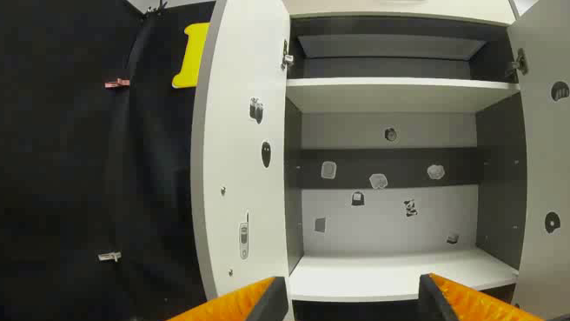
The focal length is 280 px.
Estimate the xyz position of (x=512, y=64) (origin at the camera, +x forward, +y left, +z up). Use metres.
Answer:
(0.386, -0.444, 0.221)

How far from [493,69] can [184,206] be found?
105.4 cm

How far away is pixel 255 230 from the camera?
13.98 inches

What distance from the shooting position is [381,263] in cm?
60.3

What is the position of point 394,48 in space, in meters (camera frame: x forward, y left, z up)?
(0.624, -0.270, 0.333)

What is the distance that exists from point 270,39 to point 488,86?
16.60 inches

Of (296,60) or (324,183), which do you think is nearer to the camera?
(296,60)

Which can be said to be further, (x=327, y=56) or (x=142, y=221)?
(x=142, y=221)

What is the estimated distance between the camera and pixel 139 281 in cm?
90.0

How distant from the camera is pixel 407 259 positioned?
604 mm

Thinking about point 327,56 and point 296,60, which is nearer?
point 296,60

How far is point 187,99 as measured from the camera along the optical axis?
0.964 m

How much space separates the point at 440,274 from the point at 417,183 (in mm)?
290

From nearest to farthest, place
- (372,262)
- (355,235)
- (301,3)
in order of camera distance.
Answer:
(301,3) < (372,262) < (355,235)

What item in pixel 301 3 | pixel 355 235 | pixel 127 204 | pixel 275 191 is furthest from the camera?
pixel 127 204

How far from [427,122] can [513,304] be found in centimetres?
57.2

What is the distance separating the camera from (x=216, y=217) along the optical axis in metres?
0.263

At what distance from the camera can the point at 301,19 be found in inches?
20.47

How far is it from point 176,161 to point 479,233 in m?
1.000

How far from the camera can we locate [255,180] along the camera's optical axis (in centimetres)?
36.6

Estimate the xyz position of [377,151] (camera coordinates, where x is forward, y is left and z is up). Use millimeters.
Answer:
(701, -243, 25)

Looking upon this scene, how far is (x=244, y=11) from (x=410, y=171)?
1.956 ft

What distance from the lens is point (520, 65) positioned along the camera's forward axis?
1.182ft
